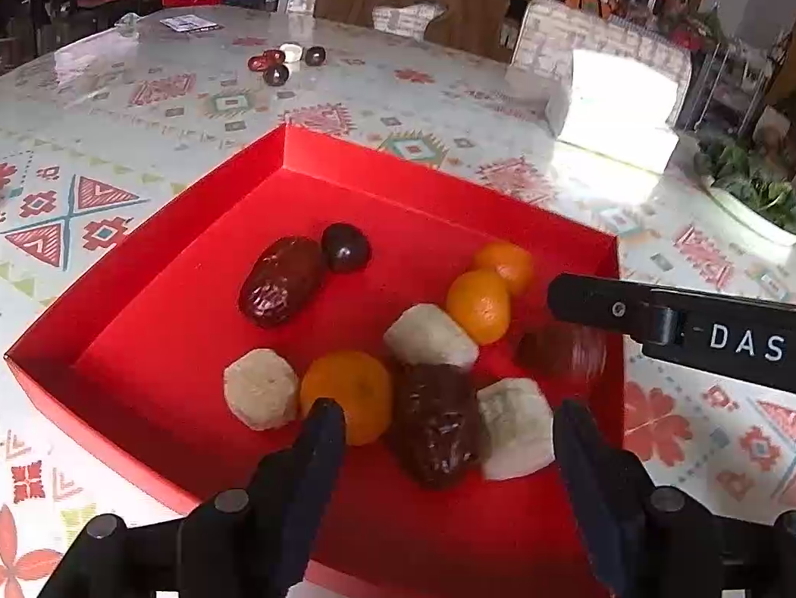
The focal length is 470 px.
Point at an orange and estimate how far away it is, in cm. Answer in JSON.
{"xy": [352, 379], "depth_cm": 16.1}
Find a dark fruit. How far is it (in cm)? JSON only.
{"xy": [344, 245], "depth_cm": 23.2}
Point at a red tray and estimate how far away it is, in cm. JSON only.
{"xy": [125, 362], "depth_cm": 16.6}
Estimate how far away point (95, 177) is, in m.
0.256
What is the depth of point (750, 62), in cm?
304.3
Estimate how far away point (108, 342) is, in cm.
17.0
